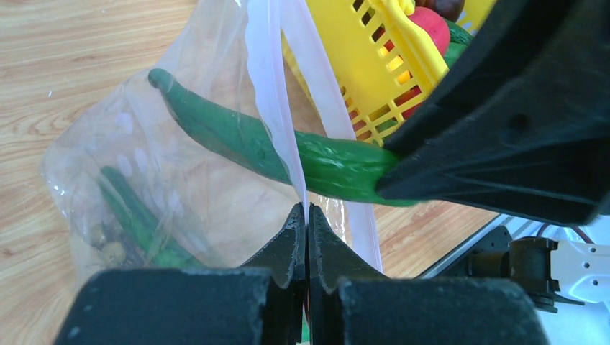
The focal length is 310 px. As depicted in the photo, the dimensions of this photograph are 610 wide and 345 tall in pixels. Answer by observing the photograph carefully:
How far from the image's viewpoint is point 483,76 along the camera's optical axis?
0.10 m

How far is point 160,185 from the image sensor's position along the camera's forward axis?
0.36 m

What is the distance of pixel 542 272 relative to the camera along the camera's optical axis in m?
0.37

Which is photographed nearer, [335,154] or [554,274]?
[335,154]

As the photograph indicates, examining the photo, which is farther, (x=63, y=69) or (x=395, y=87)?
(x=63, y=69)

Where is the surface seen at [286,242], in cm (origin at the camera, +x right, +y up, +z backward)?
(-0.8, -2.1, -9.8)

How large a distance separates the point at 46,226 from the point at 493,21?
1.343 ft

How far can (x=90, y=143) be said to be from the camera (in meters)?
0.35

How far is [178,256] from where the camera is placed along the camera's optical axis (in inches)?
13.85

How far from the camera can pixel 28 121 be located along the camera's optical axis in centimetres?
33.2

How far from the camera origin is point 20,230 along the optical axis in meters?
0.31

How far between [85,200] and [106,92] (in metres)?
0.13

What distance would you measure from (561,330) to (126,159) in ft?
2.45

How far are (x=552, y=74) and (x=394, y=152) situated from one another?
0.281 feet

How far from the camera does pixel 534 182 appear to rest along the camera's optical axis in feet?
0.34

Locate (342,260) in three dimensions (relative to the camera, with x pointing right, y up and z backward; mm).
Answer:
(9, -23, -85)

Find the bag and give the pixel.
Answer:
(208, 122)

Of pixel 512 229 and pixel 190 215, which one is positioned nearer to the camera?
pixel 190 215
